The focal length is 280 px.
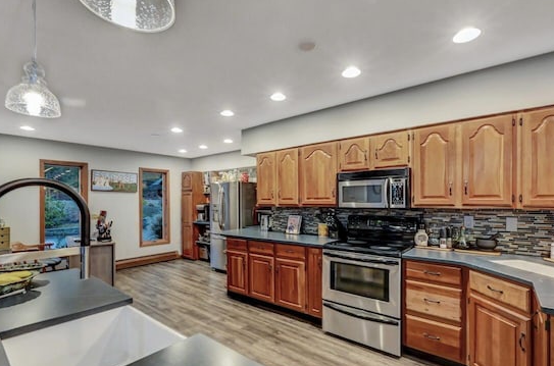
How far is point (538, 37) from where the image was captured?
1988 millimetres

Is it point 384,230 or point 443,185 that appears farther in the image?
point 384,230

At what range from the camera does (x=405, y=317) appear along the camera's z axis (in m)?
2.45

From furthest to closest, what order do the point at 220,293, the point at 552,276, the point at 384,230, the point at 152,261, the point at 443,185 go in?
1. the point at 152,261
2. the point at 220,293
3. the point at 384,230
4. the point at 443,185
5. the point at 552,276

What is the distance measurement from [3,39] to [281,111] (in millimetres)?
2534

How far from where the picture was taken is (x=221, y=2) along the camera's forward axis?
166 cm

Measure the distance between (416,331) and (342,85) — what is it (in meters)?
2.40

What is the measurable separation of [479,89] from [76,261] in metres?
5.83

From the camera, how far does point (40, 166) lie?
506 centimetres

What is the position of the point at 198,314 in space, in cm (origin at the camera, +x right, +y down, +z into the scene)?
(-97, 164, 341)

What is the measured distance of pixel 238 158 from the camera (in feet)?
20.5

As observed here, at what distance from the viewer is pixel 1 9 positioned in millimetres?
1713

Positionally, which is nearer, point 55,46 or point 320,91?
point 55,46

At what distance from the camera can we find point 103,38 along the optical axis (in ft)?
6.56

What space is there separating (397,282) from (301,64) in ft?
6.86

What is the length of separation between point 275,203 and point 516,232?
266cm

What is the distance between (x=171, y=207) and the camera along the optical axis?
6861mm

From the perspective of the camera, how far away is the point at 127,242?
19.7ft

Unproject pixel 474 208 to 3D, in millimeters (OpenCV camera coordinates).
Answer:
(1813, 238, 2513)

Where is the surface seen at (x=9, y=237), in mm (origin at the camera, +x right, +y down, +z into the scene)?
(-4006, 821, 4225)

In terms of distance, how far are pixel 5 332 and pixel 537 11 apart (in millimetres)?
3120

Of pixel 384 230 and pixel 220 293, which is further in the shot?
pixel 220 293

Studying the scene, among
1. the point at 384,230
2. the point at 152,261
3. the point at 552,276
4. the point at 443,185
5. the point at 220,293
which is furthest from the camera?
the point at 152,261
